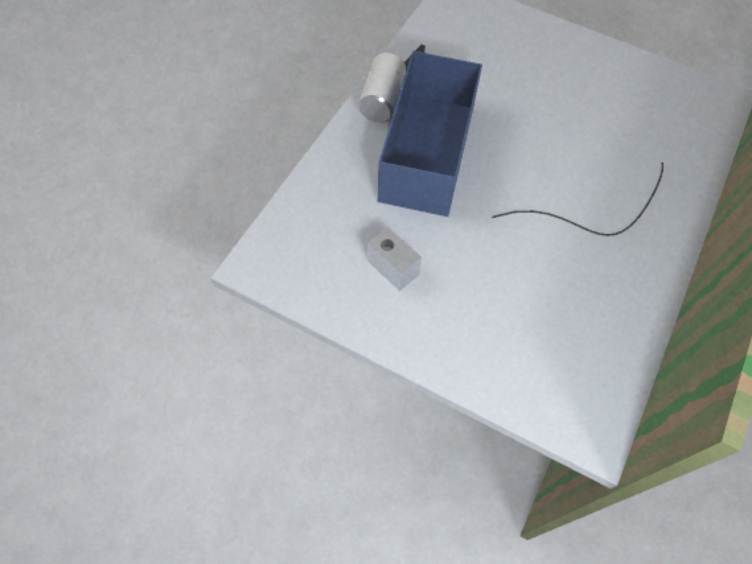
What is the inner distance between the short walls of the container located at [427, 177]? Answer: Around 25.9 centimetres
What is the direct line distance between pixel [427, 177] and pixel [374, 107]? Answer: Around 22.8 centimetres
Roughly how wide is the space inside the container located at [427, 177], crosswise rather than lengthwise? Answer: Around 12.3 centimetres
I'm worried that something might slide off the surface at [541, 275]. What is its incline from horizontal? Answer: Around 0 degrees
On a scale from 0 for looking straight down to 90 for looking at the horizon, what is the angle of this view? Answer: Around 29 degrees
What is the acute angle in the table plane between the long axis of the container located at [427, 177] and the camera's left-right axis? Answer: Around 76 degrees
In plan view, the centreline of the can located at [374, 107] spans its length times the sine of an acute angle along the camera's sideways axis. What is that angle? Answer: Around 13 degrees
